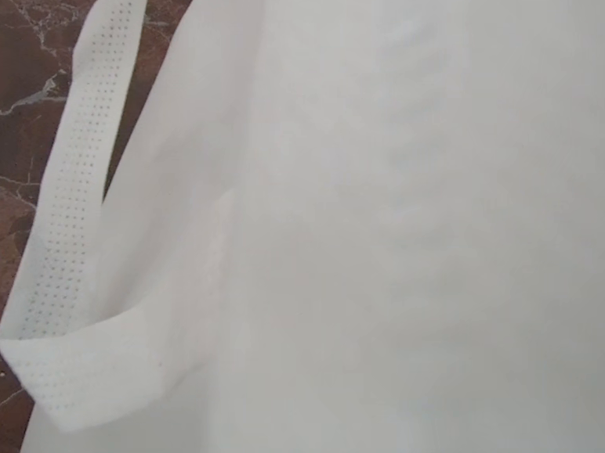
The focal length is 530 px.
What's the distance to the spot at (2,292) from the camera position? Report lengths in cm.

26.4 cm.

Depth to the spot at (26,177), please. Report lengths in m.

0.293 m.

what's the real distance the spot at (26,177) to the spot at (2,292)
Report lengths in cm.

6.3 cm.

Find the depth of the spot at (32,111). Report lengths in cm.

31.2 cm.

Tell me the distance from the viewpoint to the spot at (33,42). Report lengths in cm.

33.4 cm.

